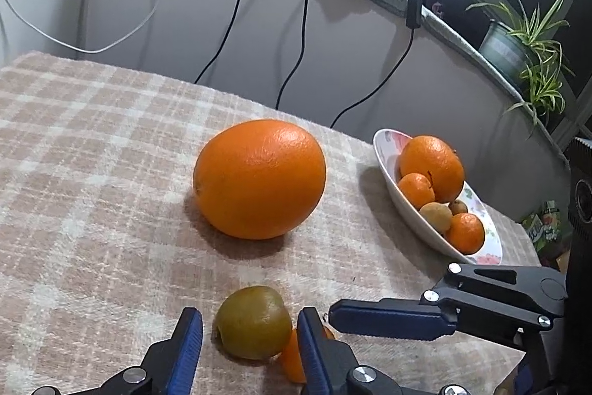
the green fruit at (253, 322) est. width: 3.3 centimeters.
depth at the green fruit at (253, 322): 12.1 centimeters.
